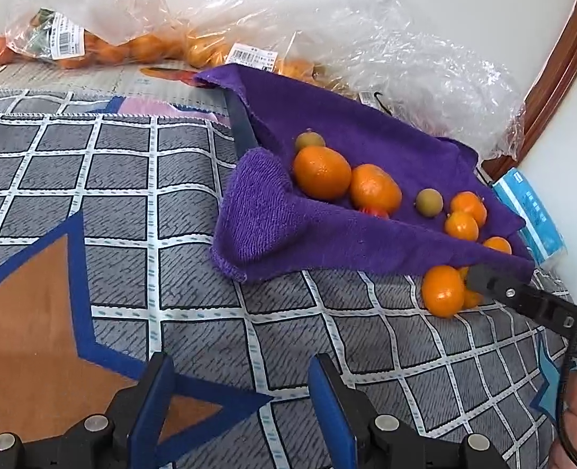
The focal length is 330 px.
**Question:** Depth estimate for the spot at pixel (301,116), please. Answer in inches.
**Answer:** 12.3 inches.

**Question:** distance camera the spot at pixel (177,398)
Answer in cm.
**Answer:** 10.3 centimeters.

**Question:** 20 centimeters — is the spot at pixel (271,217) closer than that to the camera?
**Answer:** Yep.

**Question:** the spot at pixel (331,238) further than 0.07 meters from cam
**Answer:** Yep.

